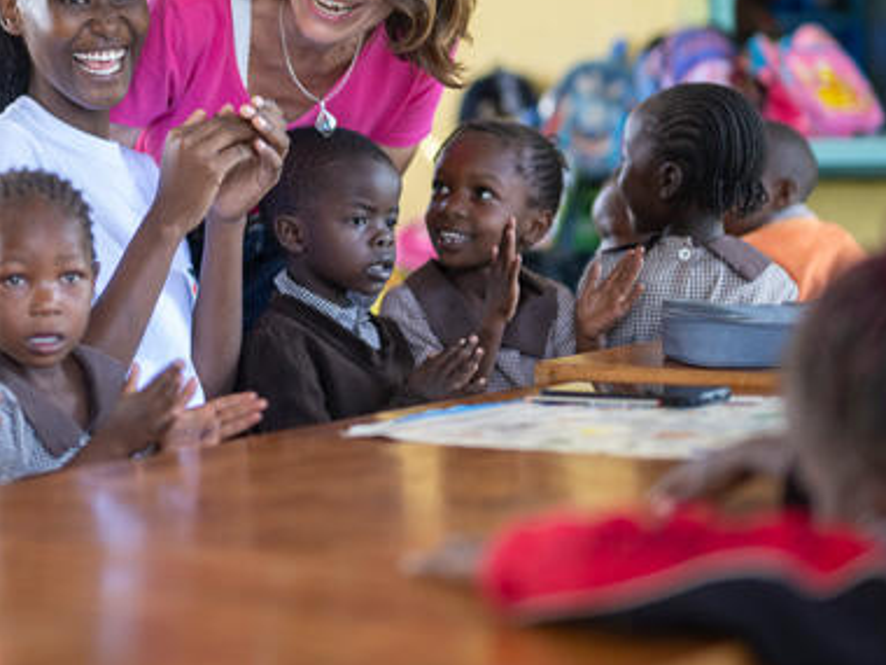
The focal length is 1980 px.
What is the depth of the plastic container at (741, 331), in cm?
176.2
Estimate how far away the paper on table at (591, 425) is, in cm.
150.3
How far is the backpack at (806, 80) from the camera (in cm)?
438.7
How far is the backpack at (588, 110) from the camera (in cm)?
456.6
